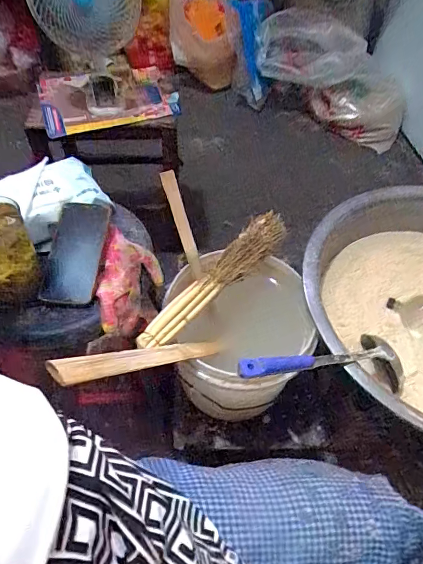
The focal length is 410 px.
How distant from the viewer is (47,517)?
0.16m

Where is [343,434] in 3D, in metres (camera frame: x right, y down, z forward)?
(0.255, 0.297, 0.791)

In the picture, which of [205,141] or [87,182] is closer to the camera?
[87,182]

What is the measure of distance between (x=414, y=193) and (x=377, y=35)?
1.09 metres

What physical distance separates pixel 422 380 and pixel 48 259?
64.8 centimetres

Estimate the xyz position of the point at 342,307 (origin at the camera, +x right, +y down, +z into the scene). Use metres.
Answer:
(0.248, 0.048, 0.775)

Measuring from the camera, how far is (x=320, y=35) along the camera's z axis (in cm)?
161.8

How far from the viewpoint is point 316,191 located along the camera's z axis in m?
1.78

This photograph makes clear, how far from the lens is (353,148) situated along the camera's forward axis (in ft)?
5.39

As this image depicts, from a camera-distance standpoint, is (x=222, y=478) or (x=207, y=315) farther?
(x=207, y=315)

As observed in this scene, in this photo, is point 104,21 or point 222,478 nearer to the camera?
point 222,478

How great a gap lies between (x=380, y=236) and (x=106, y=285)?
24.26 inches

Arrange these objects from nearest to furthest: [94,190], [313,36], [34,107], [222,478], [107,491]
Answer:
1. [107,491]
2. [222,478]
3. [94,190]
4. [34,107]
5. [313,36]

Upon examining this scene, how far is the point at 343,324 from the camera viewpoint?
0.76m

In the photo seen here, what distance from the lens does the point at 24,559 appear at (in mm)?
154

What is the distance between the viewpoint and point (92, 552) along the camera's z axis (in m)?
0.18

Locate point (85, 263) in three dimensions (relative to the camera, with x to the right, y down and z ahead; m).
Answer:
(-0.192, -0.028, 0.623)

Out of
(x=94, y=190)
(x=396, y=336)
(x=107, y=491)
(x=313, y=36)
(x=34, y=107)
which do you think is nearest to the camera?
(x=107, y=491)

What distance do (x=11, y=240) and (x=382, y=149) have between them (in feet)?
4.89

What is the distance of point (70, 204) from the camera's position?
627 mm

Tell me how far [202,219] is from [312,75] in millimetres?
733

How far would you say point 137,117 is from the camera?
0.94 m

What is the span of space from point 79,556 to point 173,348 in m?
0.41
